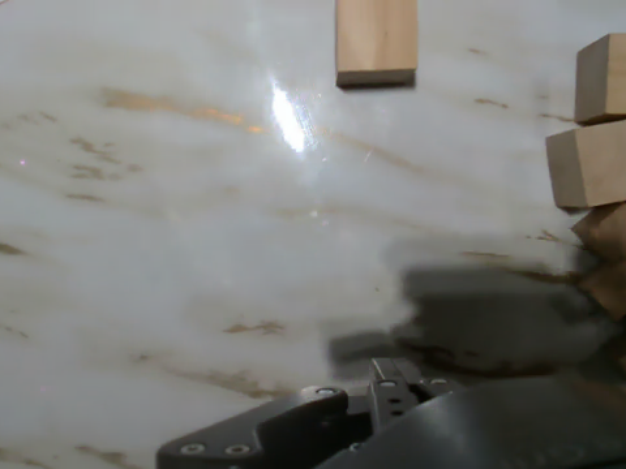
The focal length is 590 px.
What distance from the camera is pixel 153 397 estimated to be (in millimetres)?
437

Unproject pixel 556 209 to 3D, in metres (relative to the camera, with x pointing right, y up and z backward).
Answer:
(0.168, 0.018, -0.414)

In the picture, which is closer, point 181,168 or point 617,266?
point 617,266

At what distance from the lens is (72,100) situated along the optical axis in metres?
0.421

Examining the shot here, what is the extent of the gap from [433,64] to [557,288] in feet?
0.583

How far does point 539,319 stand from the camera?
41.9 centimetres

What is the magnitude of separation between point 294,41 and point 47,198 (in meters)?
0.212

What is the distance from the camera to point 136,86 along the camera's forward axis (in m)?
0.419

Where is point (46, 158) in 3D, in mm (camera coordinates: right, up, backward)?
(-194, 55, -425)

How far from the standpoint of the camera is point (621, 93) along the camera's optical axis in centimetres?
36.1

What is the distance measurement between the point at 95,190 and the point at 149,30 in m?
0.121

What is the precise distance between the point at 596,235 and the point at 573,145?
61 mm

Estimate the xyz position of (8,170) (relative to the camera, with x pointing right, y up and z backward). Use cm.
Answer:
(-22.3, 4.7, -42.7)

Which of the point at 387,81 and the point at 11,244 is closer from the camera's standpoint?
the point at 387,81

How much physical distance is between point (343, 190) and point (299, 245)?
0.050 meters

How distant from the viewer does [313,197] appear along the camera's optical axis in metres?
0.420

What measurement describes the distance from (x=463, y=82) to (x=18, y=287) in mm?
354

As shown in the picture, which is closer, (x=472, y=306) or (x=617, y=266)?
(x=617, y=266)

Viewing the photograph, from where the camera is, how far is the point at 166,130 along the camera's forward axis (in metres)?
0.420

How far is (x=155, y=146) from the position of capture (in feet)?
1.382

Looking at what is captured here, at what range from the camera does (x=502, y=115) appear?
41.1cm
